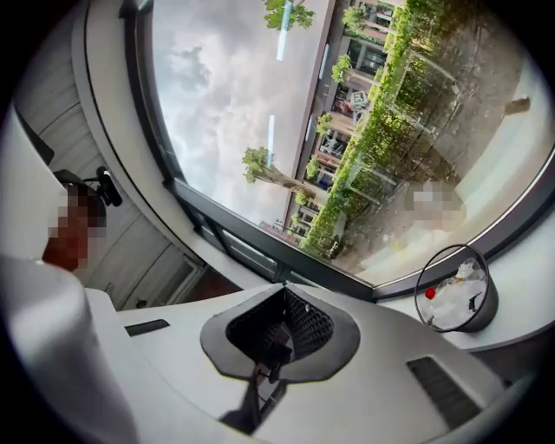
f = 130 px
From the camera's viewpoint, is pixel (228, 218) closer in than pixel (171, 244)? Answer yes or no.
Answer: yes
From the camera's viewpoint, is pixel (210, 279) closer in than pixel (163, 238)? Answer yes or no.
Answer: no
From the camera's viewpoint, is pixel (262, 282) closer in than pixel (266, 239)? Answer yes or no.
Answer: no
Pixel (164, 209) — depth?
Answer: 114 centimetres
